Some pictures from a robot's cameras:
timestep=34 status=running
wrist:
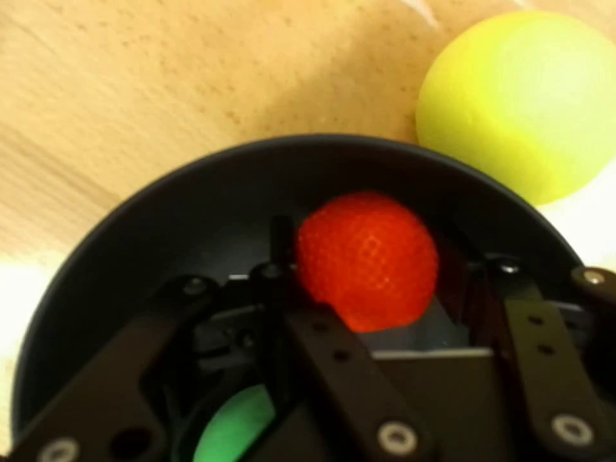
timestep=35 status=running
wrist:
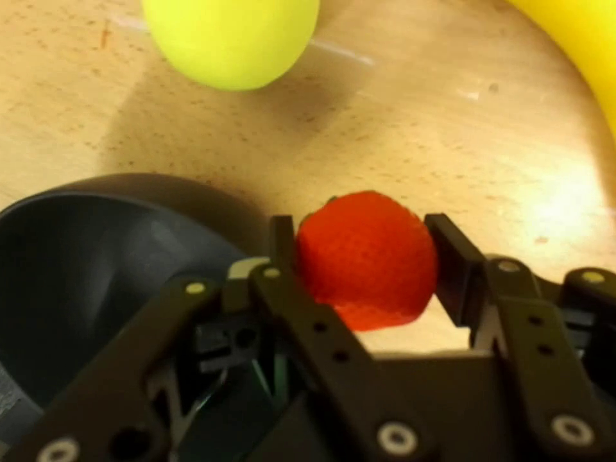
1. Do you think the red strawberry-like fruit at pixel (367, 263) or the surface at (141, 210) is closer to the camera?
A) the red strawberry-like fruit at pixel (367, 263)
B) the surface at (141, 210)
A) the red strawberry-like fruit at pixel (367, 263)
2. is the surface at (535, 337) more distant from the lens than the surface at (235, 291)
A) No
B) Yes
A) No
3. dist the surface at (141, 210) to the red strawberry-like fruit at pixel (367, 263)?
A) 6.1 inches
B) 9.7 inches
A) 6.1 inches
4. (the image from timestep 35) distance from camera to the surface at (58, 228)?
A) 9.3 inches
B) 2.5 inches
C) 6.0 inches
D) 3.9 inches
A) 9.3 inches
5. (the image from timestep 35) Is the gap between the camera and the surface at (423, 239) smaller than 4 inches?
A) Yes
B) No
B) No
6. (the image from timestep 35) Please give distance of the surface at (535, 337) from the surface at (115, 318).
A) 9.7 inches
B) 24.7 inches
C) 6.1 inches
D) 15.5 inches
A) 9.7 inches
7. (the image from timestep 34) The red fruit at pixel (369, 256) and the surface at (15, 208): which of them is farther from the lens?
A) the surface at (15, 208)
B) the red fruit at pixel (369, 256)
A) the surface at (15, 208)
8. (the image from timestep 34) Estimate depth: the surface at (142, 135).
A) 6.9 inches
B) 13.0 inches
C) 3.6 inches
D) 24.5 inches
A) 6.9 inches
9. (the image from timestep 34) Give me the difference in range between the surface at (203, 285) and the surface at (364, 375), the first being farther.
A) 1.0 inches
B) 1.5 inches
B) 1.5 inches
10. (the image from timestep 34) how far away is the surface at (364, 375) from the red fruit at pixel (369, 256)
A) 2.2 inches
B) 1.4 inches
A) 2.2 inches
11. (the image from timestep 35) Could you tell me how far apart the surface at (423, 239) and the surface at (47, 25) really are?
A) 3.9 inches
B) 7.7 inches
B) 7.7 inches
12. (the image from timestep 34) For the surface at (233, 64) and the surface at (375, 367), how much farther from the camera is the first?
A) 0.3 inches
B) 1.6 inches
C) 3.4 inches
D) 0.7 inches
C) 3.4 inches
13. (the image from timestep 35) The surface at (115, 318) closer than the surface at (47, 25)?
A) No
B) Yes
A) No
